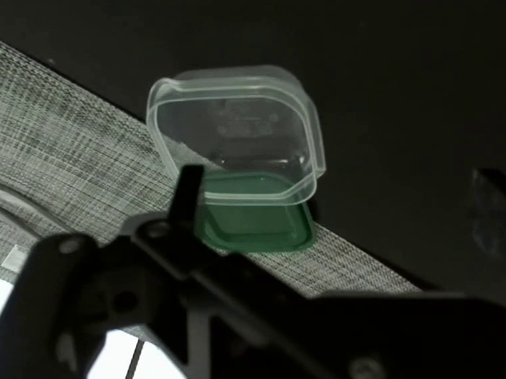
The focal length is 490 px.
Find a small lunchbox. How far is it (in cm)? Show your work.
Pixel: (239, 129)
Endpoints: (155, 143), (321, 132)
Size in pixels = sqrt((321 - 155)^2 + (143 - 132)^2) = 166 px
True size: about 10.6 cm
Distance from the camera = focal length * true size / size in pixels = 490 * 10.6 / 166 = 31.3 cm
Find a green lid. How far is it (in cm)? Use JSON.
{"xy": [253, 229], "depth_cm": 36.6}
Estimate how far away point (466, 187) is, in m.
0.30
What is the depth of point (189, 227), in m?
0.13
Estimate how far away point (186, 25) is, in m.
0.25
